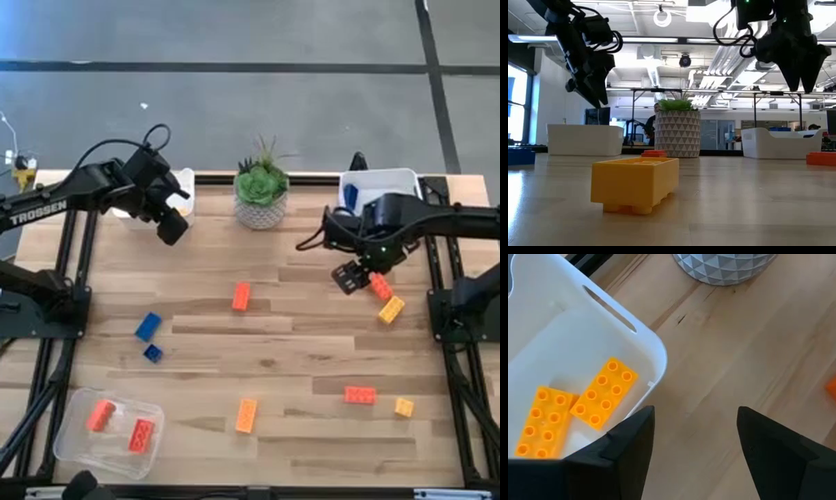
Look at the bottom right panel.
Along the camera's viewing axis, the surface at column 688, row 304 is 251 millimeters out.
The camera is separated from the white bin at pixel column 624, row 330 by 210 millimeters.
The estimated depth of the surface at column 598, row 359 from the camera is 232 millimeters.
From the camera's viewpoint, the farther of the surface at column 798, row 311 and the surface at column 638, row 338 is the surface at column 798, row 311.
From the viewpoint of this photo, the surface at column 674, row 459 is 224 millimeters away.
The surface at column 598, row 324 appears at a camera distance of 235 millimeters.
